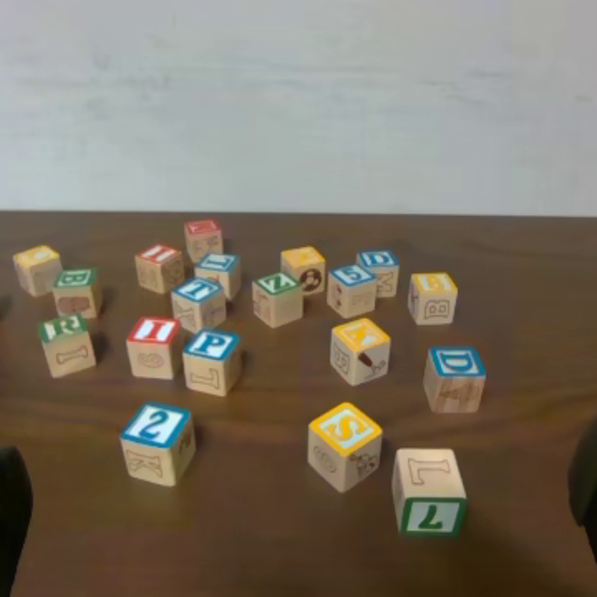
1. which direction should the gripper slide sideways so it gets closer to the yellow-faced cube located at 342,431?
Right.
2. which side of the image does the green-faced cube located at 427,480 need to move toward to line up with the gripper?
Left.
